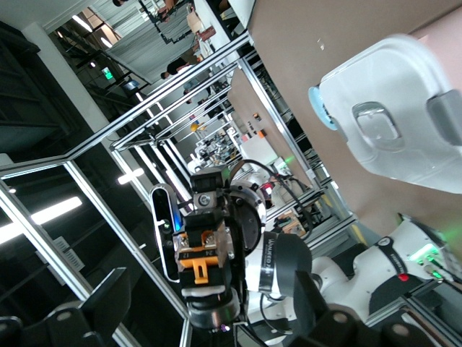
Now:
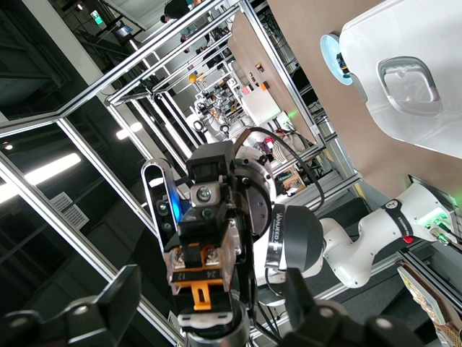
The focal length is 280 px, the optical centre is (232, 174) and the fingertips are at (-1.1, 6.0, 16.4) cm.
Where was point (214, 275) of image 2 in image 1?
[211, 253]
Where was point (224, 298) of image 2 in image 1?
[218, 273]
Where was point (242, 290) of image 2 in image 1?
[233, 282]
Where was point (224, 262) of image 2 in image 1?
[219, 244]
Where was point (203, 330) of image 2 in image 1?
[202, 299]
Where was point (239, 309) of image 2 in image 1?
[230, 289]
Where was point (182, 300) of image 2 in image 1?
[185, 276]
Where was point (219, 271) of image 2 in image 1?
[215, 250]
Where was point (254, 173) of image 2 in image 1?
[247, 198]
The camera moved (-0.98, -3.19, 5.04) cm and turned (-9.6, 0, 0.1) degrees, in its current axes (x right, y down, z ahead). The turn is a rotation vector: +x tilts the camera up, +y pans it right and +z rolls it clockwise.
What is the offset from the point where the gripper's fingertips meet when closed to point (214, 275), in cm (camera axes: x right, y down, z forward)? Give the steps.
Match in image 1: (211, 253)
Lens distortion: small
Corrected for the turn = (211, 253) rotated by (9.6, 0, -0.1) degrees = (212, 204)
Parallax in y = 204 - 275 = -71 px
Pixels from centre = 204 - 174 = 30 px
Depth = (focal length × move down - pixels from centre × move ahead) / parallax = (280 × (-3.19) - 30 × 5.04) / (-71) = (-893.2 - 151.2) / (-71) = -1044.4 / (-71) = 14.7 cm
Right of the camera = (x - centre x) × depth / focal length = (214 - 232) × 14.7 / 280 = -0.9 cm
Down from the camera = (y - centre y) × depth / focal length = (275 - 174) × 14.7 / 280 = 5.3 cm
From the fingertips = (right, down, depth) - fingertips = (-0.9, 5.3, 14.7) - (-1.1, 6.0, 16.4) = (0.2, -0.7, -1.7) cm
Would the fingertips close on that exact spot? yes
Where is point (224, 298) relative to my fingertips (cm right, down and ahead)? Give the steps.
Match in image 1: (218, 273)
Lens distortion: small
Corrected for the turn = (218, 273) rotated by (9.6, 0, -0.1) degrees = (219, 223)
Parallax in y = 223 - 298 = -75 px
Pixels from centre = 223 - 174 = 49 px
Depth = (focal length × move down - pixels from centre × move ahead) / parallax = (280 × (-3.19) - 49 × 5.04) / (-75) = (-893.2 - 246.96) / (-75) = -1140.16 / (-75) = 15.2 cm
Right of the camera = (x - centre x) × depth / focal length = (224 - 232) × 15.2 / 280 = -0.4 cm
Down from the camera = (y - centre y) × depth / focal length = (298 - 174) × 15.2 / 280 = 6.7 cm
From the fingertips = (right, down, depth) - fingertips = (-0.4, 6.7, 15.2) - (-1.1, 6.0, 16.4) = (0.7, 0.7, -1.2) cm
Would the fingertips close on that exact spot? yes
